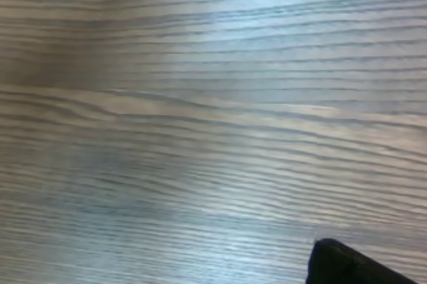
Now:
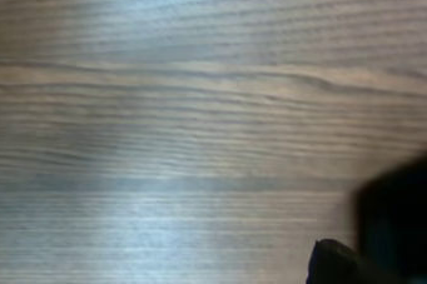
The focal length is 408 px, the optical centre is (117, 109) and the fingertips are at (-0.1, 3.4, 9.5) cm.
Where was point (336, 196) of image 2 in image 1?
out of view
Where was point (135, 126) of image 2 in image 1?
[240, 164]
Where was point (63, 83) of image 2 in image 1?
[172, 116]
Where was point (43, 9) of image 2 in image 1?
[161, 45]
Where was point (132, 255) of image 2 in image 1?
out of view
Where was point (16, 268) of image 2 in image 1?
out of view
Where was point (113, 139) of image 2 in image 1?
[216, 174]
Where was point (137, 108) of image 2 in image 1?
[244, 146]
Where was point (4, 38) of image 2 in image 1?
[121, 69]
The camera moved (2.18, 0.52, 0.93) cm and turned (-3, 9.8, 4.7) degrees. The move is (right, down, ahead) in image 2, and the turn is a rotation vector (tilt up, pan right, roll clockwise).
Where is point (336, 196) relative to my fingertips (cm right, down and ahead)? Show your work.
Match in image 1: out of view, so can't triangulate
Depth ≈ 26.8 cm
Right of the camera = (x − centre x) × depth / focal length = (336 − 117) × 26.8 / 408 = 14.4 cm
Down from the camera = (y − centre y) × depth / focal length = (196 − 109) × 26.8 / 408 = 5.7 cm
Offset = (right, down, depth) − fingertips = (14.4, 5.7, 26.8) − (-0.1, 3.4, 9.5) = (14.5, 2.3, 17.3) cm
Between the fingers? no
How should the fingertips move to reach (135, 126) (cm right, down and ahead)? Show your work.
Match in image 1: (240, 164)
Lens distortion: small
Corrected for the turn = (240, 164) rotated by (3, -9.8, -4.7) degrees = (170, 134)
Shift in x = 170 − 135 = 35 px
Pixels from centre = 170 − 117 = 53 px
Depth = (focal length × move right − pixels from centre × move ahead) / shift = (408 × 2.18 − 53 × 0.93) / 35 = (889.44 − 49.29) / 35 = 840.15 / 35 = 24.0 cm
Right of the camera = (x − centre x) × depth / focal length = (135 − 117) × 24.0 / 408 = 1.1 cm
Down from the camera = (y − centre y) × depth / focal length = (126 − 109) × 24.0 / 408 = 1.0 cm
Offset = (right, down, depth) − fingertips = (1.1, 1.0, 24.0) − (-0.1, 3.4, 9.5) = (1.2, -2.4, 14.5) cm
Between the fingers? no
